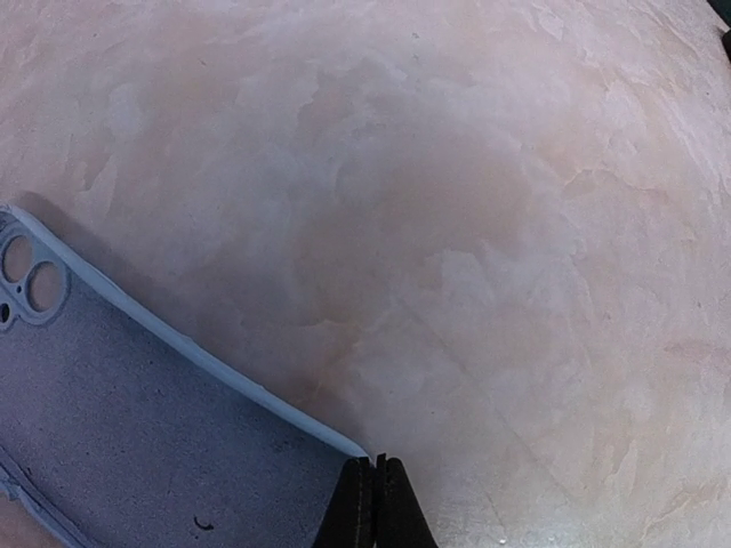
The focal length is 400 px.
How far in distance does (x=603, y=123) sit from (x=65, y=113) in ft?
0.690

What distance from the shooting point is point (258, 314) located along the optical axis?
108 mm

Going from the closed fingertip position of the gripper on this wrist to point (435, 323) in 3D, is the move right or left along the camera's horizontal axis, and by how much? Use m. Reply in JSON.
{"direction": "right", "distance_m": 0.018}

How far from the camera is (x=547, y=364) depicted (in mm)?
116

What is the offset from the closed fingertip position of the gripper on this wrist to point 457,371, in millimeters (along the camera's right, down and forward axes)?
(25, -23, 18)

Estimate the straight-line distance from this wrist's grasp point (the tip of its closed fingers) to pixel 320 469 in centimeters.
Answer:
1.5

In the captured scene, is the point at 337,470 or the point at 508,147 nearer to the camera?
the point at 337,470

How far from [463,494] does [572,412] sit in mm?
44

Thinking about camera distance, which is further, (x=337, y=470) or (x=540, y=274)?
(x=540, y=274)

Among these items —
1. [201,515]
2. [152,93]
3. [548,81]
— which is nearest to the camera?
[201,515]

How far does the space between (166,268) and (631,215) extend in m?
0.163

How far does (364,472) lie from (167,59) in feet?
0.486

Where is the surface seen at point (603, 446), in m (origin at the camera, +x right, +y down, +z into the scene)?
(0.081, 0.059, 0.113)

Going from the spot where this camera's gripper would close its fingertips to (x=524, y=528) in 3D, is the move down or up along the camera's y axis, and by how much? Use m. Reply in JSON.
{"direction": "down", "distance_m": 0.030}

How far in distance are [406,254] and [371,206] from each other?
1.7 centimetres

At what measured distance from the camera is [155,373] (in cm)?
9.9

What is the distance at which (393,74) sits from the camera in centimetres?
12.9

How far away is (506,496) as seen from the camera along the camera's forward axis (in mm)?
106

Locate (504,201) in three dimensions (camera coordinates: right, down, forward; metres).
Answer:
(0.044, -0.024, 0.124)

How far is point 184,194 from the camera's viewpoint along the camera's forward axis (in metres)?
0.112

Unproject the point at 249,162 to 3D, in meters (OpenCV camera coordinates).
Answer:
(-0.036, -0.034, 0.116)

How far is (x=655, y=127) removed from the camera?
0.470 ft

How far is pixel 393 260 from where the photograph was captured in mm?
116

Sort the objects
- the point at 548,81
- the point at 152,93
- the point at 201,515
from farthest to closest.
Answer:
the point at 548,81, the point at 152,93, the point at 201,515

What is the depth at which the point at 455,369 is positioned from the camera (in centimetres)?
11.2

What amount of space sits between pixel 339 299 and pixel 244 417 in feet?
0.137

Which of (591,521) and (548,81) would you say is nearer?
(591,521)
